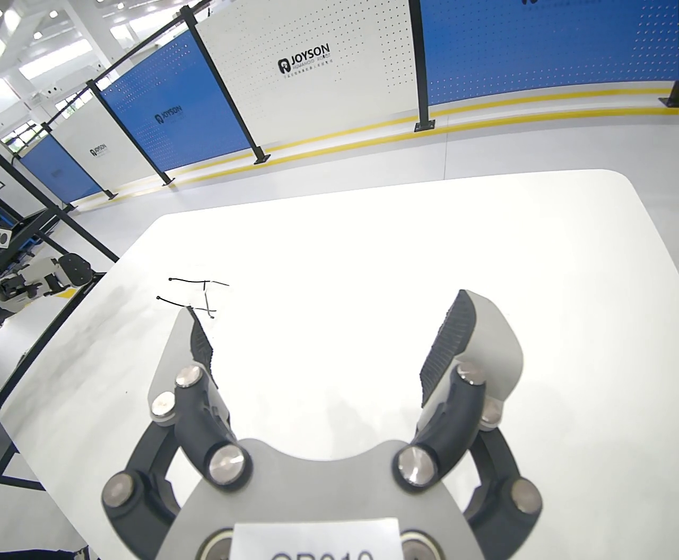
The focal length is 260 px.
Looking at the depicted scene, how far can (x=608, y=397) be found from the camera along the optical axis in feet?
0.59

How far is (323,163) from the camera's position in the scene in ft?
5.68

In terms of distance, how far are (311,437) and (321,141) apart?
2.08m

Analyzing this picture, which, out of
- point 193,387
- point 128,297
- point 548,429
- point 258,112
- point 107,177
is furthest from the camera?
point 107,177

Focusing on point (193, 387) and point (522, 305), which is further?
point (522, 305)

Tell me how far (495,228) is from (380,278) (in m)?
0.16

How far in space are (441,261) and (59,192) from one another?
14.409ft

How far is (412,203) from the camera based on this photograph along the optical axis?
402 mm

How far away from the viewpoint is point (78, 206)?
3.06m

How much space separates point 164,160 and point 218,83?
3.389 ft

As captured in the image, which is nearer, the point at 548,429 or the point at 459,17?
the point at 548,429

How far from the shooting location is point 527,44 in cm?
130.8

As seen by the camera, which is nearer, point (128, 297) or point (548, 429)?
point (548, 429)

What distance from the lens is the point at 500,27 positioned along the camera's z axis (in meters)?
1.27

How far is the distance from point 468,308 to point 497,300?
20.8 cm

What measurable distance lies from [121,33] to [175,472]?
15.307 ft

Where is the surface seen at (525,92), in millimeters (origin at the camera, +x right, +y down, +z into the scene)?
(1226, -1185, 1567)

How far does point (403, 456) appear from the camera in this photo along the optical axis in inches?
2.16

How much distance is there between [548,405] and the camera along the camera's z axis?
0.19 m

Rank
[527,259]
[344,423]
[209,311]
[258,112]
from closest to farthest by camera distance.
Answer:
1. [344,423]
2. [527,259]
3. [209,311]
4. [258,112]

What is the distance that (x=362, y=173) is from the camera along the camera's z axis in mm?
1520

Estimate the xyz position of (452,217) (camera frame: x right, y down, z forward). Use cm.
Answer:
(16.0, -7.9, 35.5)

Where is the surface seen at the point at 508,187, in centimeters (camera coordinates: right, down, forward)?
(24.3, -12.2, 35.4)
